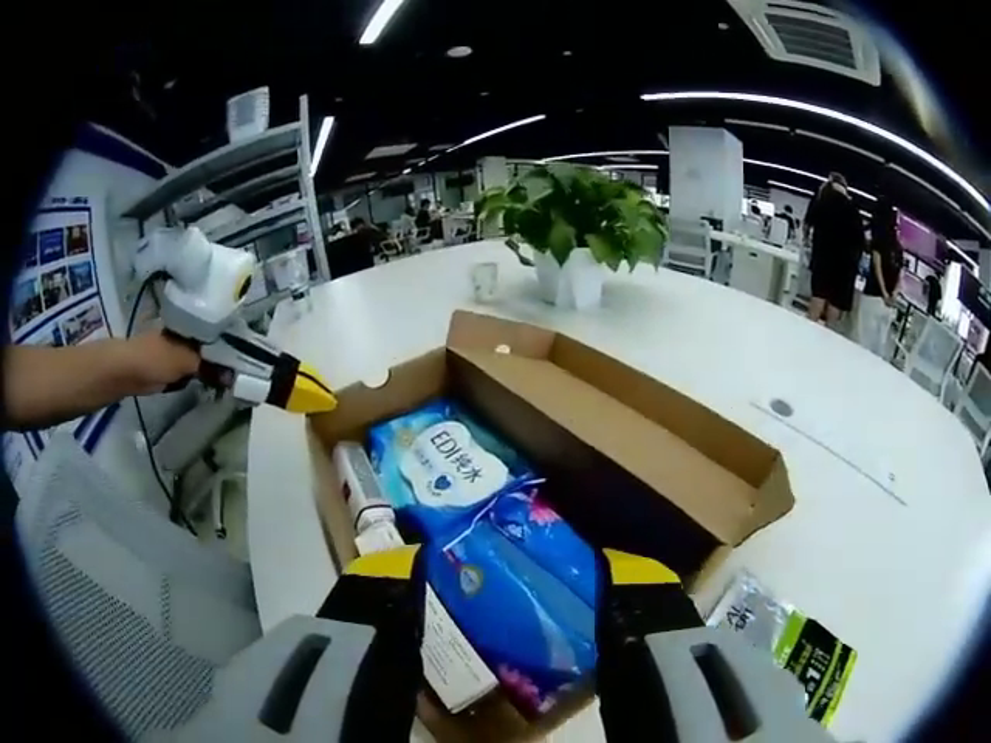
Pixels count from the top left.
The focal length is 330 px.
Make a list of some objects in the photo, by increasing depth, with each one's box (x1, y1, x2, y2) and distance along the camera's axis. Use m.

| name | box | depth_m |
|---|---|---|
| white small box | [421, 585, 499, 714] | 0.107 |
| blue wet wipes package | [424, 515, 596, 715] | 0.134 |
| brown cardboard box | [311, 311, 794, 743] | 0.189 |
| blue wet wipes package | [485, 478, 598, 608] | 0.207 |
| white bottle | [333, 441, 395, 534] | 0.237 |
| blue wet wipes package | [367, 399, 528, 540] | 0.269 |
| green potted plant | [475, 164, 667, 308] | 0.501 |
| white cup | [471, 262, 499, 303] | 0.689 |
| gray mesh chair | [661, 218, 715, 279] | 2.537 |
| gray mesh chair | [379, 238, 406, 260] | 4.608 |

